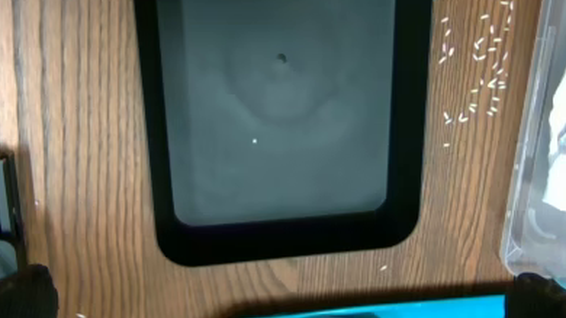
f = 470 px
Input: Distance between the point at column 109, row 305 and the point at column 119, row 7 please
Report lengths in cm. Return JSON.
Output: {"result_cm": 23}
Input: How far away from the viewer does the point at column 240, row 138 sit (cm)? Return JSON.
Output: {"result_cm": 34}
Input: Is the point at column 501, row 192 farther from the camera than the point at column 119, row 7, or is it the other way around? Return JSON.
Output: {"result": "point at column 501, row 192"}
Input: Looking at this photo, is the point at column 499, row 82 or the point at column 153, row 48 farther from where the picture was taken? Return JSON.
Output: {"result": "point at column 499, row 82"}
